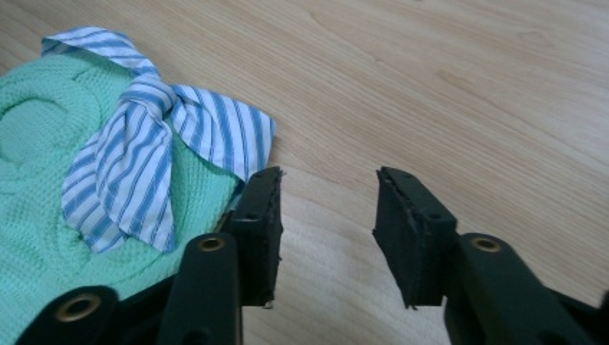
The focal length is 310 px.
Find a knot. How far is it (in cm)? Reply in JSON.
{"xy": [148, 91], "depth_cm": 14.9}
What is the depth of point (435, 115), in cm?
16.7
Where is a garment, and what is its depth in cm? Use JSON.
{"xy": [115, 199], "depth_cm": 13.3}
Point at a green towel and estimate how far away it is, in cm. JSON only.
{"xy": [59, 92], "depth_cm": 16.2}
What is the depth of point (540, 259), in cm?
13.5
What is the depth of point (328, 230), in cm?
14.3
